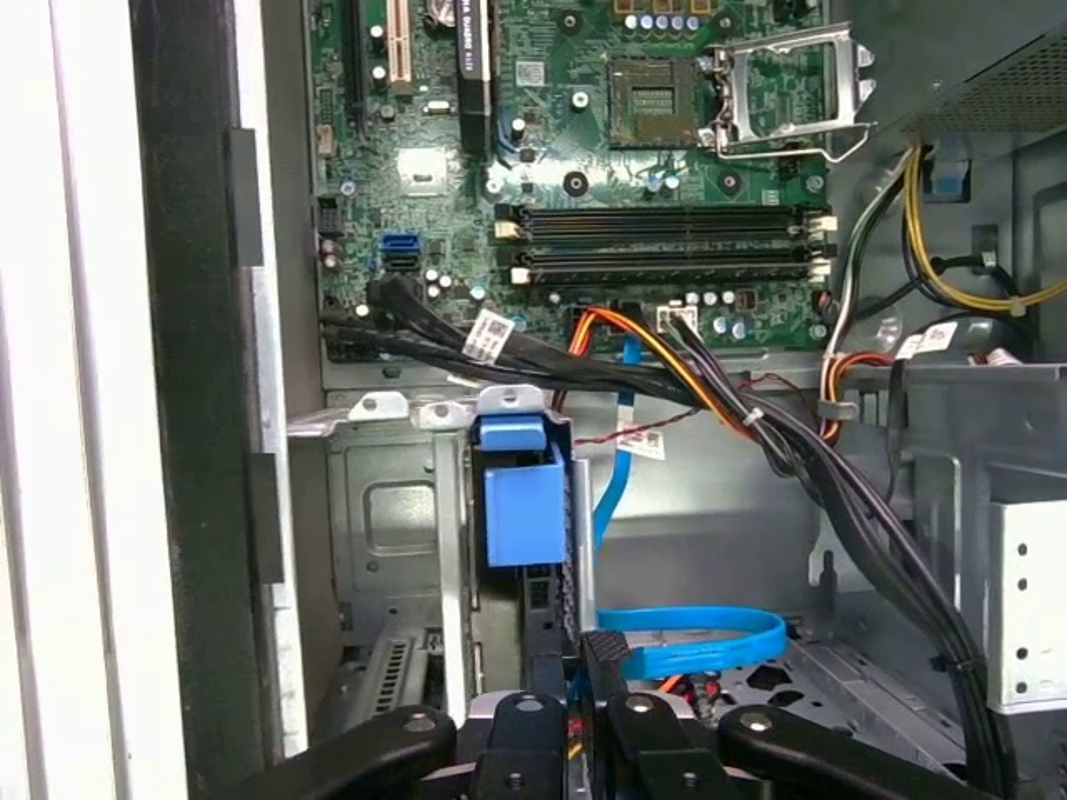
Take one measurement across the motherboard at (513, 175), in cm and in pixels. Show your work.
True size ≈ 24.2 cm
Opposite edges: (315, 175), (824, 175)
Apparent size = 824 - 315 = 509 px
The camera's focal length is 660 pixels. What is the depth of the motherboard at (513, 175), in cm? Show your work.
Distance from the camera = focal length × true size / apparent size = 660 × 24.2 / 509 = 31.4 cm
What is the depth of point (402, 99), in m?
0.301
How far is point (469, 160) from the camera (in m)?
0.306
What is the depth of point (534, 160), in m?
0.309
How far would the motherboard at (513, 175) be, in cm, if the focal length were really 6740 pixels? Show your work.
Distance from the camera = focal length × true size / apparent size = 6740 × 24.2 / 509 = 320.4 cm
